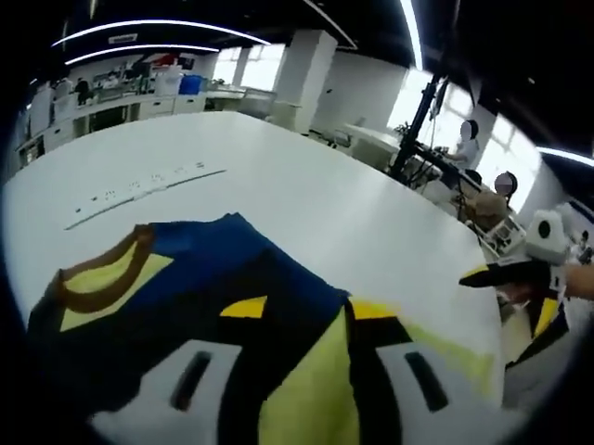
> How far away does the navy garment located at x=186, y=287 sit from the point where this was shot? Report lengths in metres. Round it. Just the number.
0.13
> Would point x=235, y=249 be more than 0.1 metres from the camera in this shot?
Yes
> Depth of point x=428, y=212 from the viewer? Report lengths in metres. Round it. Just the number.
0.45
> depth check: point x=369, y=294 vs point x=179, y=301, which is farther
point x=369, y=294
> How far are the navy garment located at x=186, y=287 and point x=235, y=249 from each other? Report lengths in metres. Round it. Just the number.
0.06
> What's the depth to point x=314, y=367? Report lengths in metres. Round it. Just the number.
0.11
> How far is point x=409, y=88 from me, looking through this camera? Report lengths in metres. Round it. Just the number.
3.47
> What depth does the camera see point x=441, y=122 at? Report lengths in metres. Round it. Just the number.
3.37
